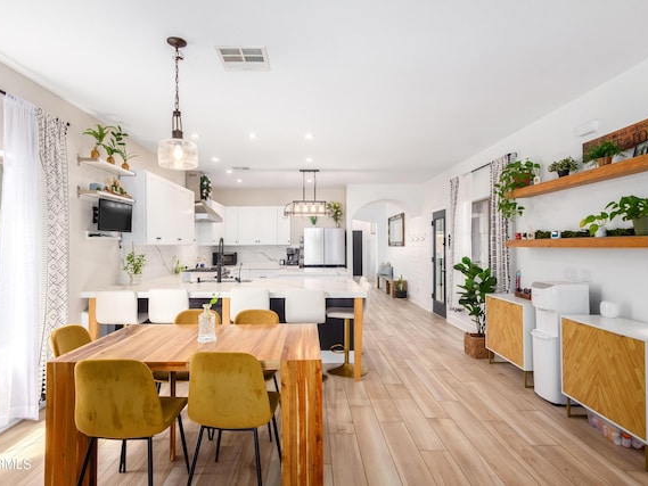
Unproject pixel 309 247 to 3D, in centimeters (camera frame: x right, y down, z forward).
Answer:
(-32, 10, 835)

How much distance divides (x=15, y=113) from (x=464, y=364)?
496 centimetres

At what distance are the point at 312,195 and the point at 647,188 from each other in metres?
6.93

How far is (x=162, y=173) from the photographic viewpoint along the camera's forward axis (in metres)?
6.03

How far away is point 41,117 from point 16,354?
6.35ft

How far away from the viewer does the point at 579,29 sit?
255cm

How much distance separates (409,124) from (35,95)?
363 cm

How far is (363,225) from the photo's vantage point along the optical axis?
15.3 m

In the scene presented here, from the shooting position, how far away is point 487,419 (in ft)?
10.5

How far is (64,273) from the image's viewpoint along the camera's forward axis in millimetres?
3474

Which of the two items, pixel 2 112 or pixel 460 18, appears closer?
pixel 460 18

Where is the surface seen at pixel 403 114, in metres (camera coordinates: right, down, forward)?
(0.83, -1.35, 4.11)

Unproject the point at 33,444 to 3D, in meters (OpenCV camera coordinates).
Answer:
(-2.11, 1.46, 2.80)

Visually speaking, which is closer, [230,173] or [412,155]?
[412,155]

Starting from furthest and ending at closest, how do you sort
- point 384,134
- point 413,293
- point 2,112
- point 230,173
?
point 413,293, point 230,173, point 384,134, point 2,112

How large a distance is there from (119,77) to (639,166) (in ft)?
13.0

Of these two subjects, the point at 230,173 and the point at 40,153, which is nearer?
the point at 40,153

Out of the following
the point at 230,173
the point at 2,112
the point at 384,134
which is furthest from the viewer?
the point at 230,173

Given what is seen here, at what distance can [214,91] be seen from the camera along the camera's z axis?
3475 millimetres

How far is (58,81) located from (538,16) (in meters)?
3.65

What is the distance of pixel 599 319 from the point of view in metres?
3.10

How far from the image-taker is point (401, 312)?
26.3 ft

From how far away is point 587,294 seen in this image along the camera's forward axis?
11.2ft
